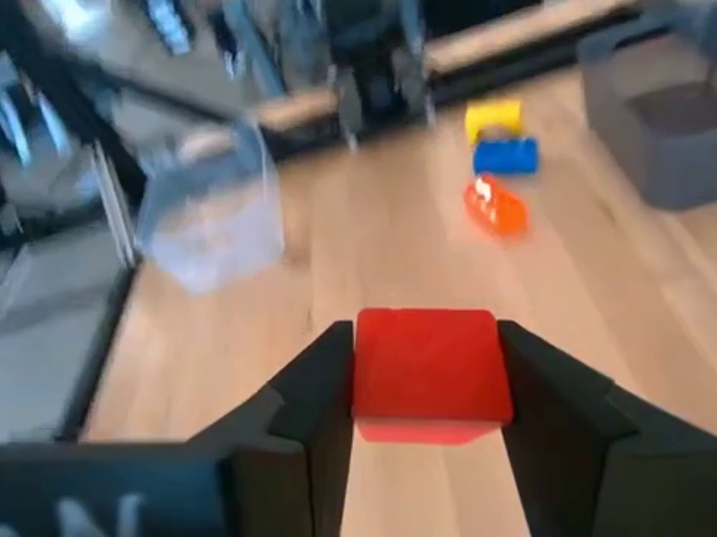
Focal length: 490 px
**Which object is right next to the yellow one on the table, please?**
The blue object is right next to the yellow one.

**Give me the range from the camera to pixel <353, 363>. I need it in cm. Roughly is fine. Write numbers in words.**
Nine centimetres.

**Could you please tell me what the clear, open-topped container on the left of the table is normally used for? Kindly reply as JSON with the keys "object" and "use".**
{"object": "clear open-topped container", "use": "holding or storing small items"}

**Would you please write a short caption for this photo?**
Gripper holding a red block above a wooden table

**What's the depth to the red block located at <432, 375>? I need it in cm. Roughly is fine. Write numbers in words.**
Nine centimetres.

